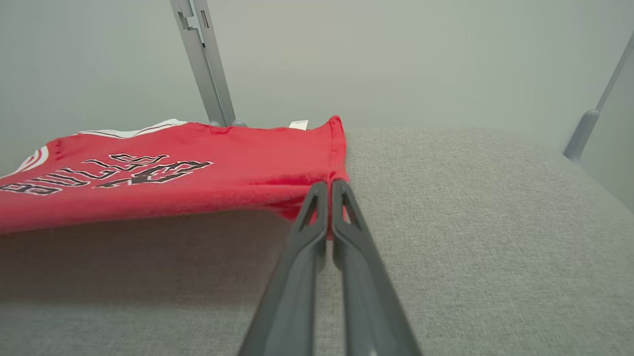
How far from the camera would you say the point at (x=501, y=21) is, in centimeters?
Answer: 57 centimeters
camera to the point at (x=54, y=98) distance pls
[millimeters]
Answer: 720 millimeters
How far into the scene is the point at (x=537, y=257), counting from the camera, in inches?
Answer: 8 inches
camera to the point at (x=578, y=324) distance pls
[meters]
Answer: 0.17 meters
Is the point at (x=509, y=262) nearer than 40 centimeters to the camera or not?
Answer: yes
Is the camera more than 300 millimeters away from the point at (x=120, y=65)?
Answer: yes
